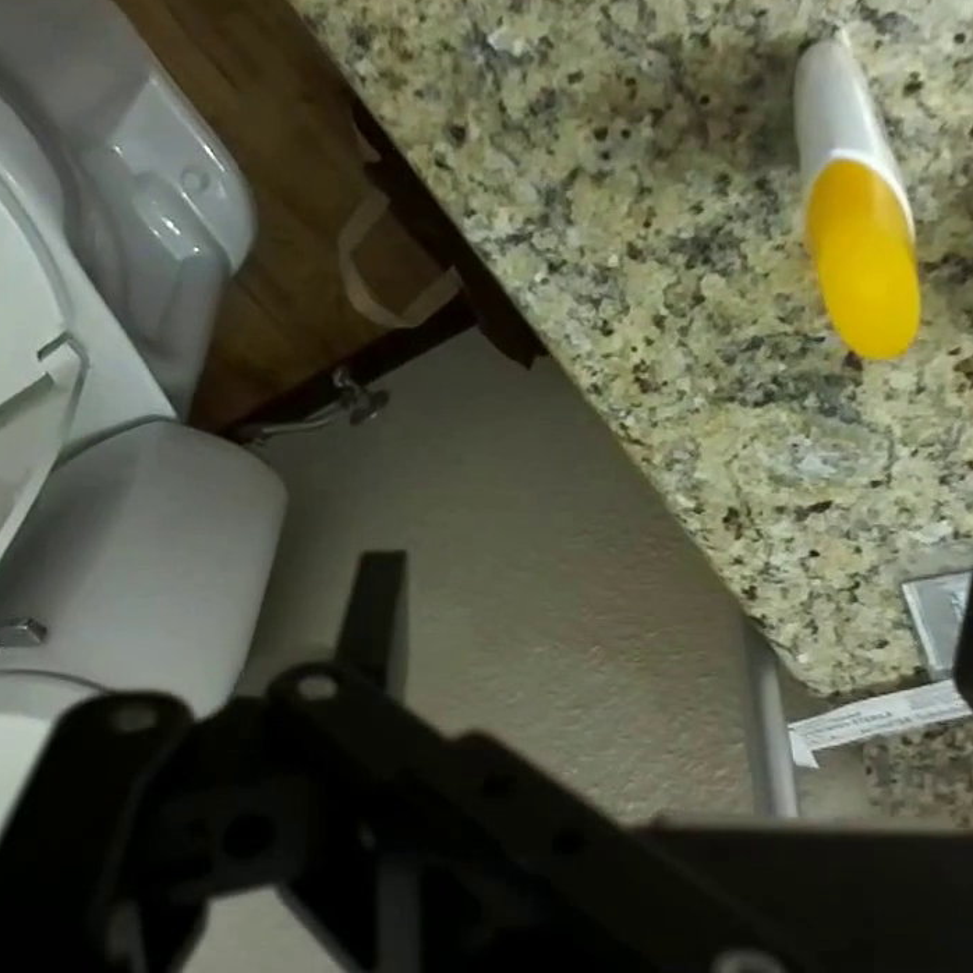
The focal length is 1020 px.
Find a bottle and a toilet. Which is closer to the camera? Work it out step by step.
Bottle: pixel (853, 200), depth ~ 22.0 cm
Toilet: pixel (31, 389), depth ~ 107.6 cm
Compare the depths: 22.0 < 107.6
Closer: bottle
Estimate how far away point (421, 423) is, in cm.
120.6
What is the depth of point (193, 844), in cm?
11.1
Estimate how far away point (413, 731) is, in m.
0.104
